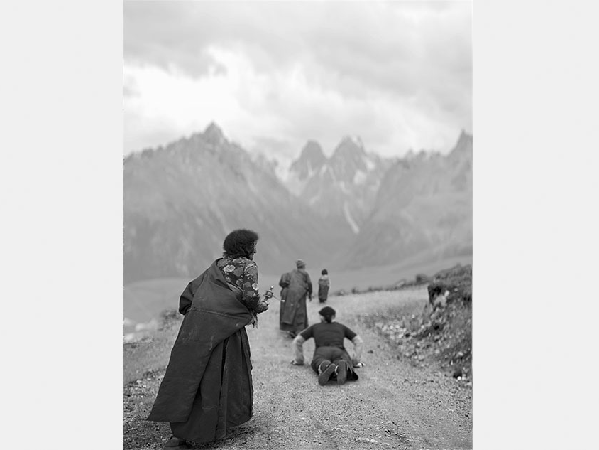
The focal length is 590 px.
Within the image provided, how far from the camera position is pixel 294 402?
6.85 metres

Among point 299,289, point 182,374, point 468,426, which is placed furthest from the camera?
point 299,289

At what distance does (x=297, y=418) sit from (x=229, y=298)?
5.52 ft

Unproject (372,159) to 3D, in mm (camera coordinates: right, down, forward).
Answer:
(1226, -1101, 9964)

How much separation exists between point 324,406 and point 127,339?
3.05m

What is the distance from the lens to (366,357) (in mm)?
8409

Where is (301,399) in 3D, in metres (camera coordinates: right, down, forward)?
(0.02, 2.05, 6.93)

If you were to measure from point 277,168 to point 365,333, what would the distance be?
317 cm

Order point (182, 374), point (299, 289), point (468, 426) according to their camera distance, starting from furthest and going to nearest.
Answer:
point (299, 289)
point (468, 426)
point (182, 374)

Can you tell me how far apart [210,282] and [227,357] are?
0.75 metres

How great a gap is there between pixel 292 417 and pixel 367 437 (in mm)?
839

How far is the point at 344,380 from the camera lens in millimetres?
7458

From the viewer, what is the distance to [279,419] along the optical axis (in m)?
6.41

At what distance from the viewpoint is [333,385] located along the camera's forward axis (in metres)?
7.42

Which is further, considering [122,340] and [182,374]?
[122,340]

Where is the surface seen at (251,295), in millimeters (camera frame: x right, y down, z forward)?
(-468, 687, 5772)

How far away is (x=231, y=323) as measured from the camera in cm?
580

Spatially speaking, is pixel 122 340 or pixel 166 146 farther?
pixel 166 146

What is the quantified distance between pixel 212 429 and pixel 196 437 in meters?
0.18

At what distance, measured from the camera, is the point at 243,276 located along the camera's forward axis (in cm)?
582

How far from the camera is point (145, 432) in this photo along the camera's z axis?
643cm

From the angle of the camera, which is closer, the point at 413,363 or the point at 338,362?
the point at 338,362

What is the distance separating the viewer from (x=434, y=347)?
9959 mm
